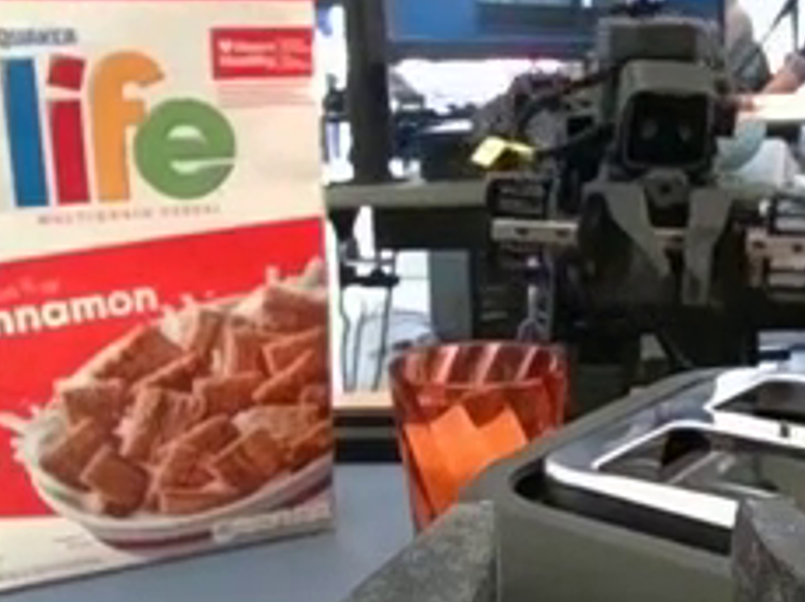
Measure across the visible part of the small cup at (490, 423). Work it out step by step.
Real size ≈ 8.3 cm
Edge pixels: (402, 441), (566, 408)
Apparent size = √((566 − 402)² + (441 − 408)²) = 167 px
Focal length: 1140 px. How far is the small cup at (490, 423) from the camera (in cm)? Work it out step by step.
Distance from the camera = focal length × real size / apparent size = 1140 × 8.3 / 167 = 56.7 cm
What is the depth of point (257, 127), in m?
0.578
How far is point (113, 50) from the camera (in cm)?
53.6
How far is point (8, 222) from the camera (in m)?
0.541
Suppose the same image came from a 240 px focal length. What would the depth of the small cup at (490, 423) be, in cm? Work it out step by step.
Distance from the camera = focal length × real size / apparent size = 240 × 8.3 / 167 = 11.9 cm
